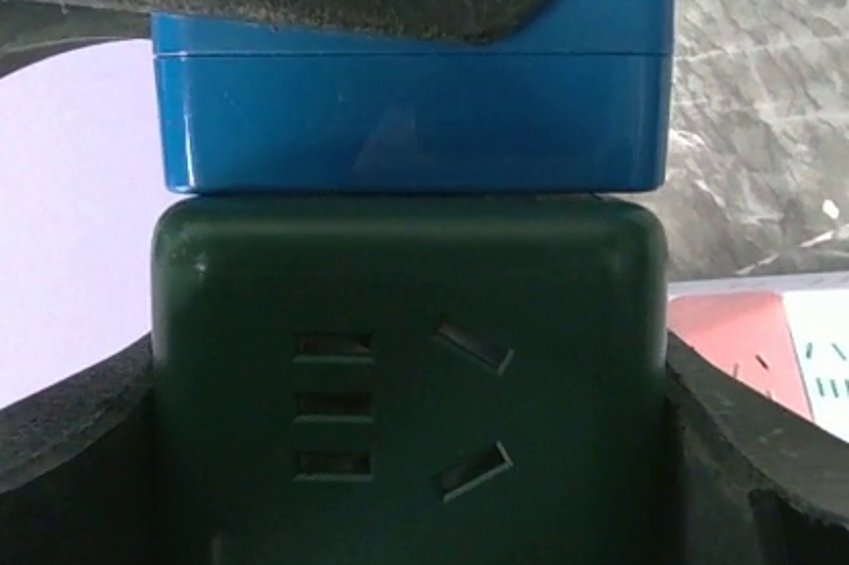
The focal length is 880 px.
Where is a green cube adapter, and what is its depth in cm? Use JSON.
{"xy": [407, 339], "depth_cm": 9.3}
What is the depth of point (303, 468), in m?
0.094
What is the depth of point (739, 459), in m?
0.082
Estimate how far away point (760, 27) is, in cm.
34.4
